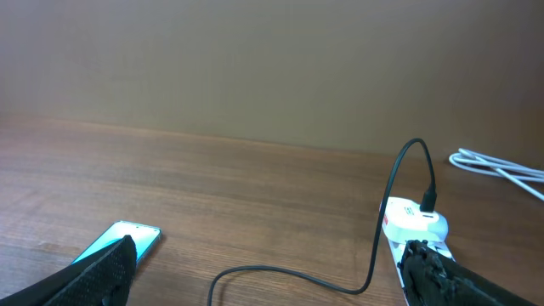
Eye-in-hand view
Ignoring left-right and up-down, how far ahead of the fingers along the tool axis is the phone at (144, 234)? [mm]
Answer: About 198 millimetres along the axis.
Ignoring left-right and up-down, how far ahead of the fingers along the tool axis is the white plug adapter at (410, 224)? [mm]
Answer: About 187 millimetres along the axis.
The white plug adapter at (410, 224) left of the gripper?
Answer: no
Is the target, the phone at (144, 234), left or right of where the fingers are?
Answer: Left.
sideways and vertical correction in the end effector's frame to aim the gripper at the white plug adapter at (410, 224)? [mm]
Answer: Go 165 millimetres right and 140 millimetres down.
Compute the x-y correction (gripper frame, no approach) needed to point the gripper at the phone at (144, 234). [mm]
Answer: Shift 158 millimetres left and 166 millimetres down.
